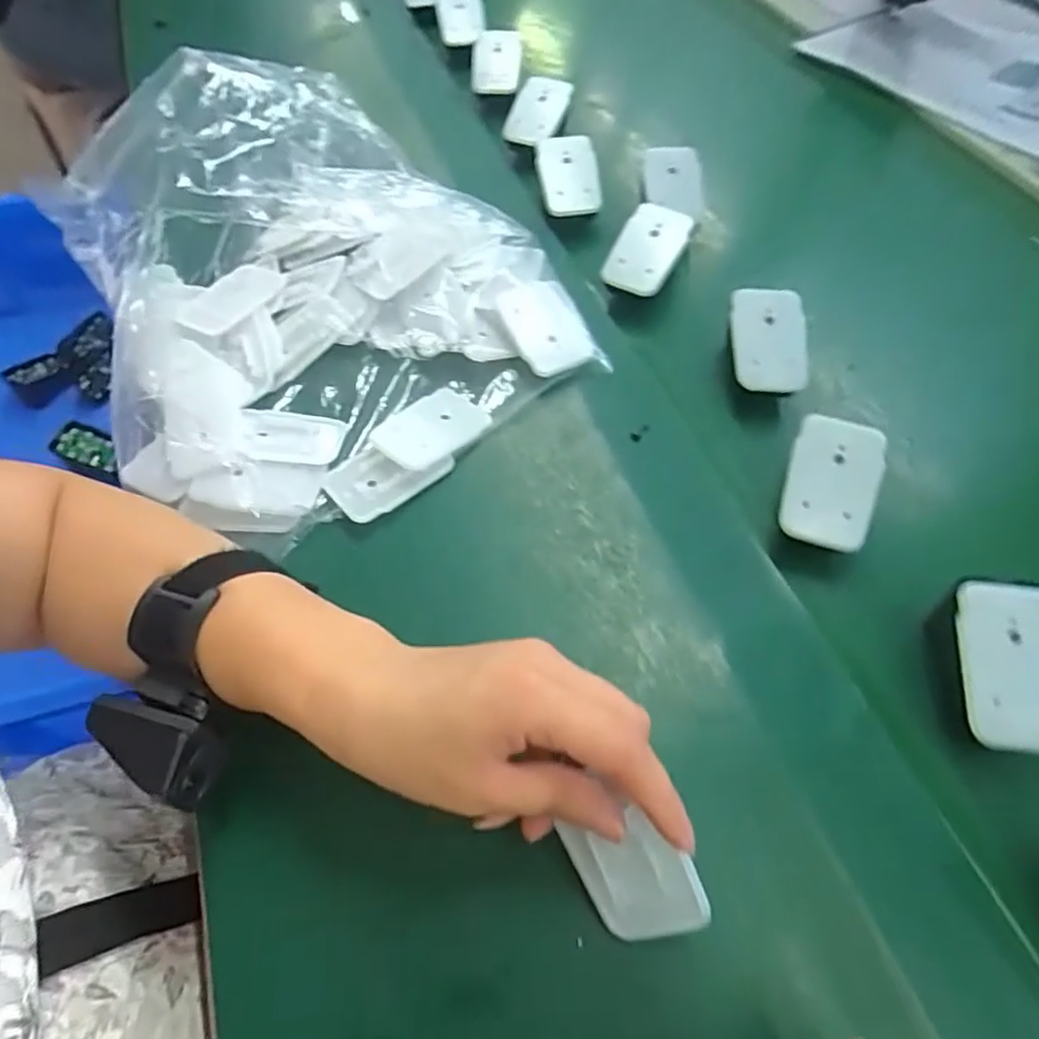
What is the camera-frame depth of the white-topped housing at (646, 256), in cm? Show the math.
Edges: (670, 208), (624, 292)
True size parallel to the image plane ≈ 6.6 cm
Apparent size = sqrt((670 - 624)^2 + (292 - 208)^2) = 96 px
Focal length ≈ 650 px
Distance from the camera = focal length * true size / apparent size = 650 * 6.6 / 96 = 44.7 cm
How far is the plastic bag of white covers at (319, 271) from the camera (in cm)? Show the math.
Edges: (146, 76), (422, 492)
True size parallel to the image plane ≈ 31.1 cm
Apparent size = sqrt((422 - 146)^2 + (492 - 76)^2) = 499 px
Distance from the camera = focal length * true size / apparent size = 650 * 31.1 / 499 = 40.5 cm
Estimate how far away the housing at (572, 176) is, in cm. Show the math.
Edges: (568, 136), (568, 217)
True size parallel to the image plane ≈ 6.3 cm
Apparent size = 217 - 136 = 81 px
Distance from the camera = focal length * true size / apparent size = 650 * 6.3 / 81 = 50.6 cm
